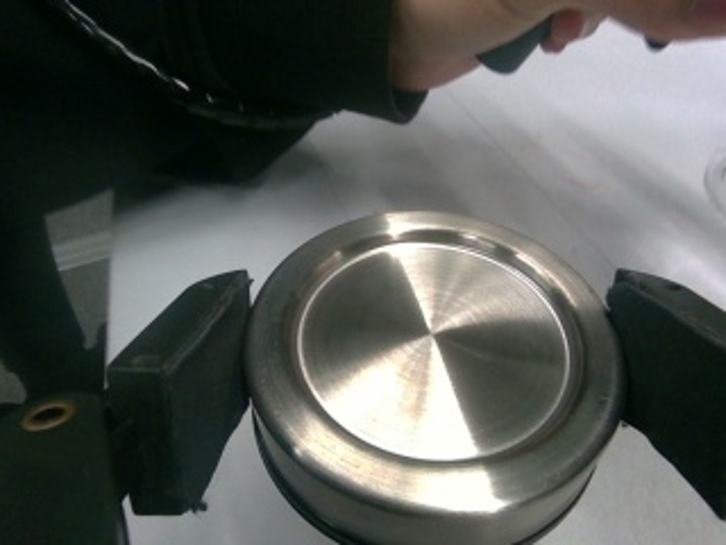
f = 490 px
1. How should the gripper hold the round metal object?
Grip it firmly by opposite sides
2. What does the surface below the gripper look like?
It is a smooth, pale white or light grey surface.
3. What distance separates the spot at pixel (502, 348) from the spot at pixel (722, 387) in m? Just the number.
0.032
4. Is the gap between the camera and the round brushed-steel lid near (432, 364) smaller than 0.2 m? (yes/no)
yes
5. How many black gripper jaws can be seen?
There are two black gripper jaws.
